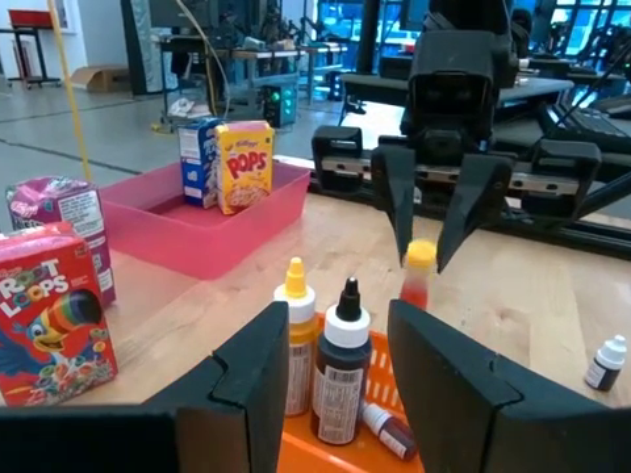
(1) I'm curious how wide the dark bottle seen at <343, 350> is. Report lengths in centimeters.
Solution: 3.2
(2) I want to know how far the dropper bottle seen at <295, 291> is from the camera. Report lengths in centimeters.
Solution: 26.9
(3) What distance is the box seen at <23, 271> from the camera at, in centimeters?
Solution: 26.3
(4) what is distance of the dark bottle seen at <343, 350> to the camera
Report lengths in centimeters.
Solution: 25.4
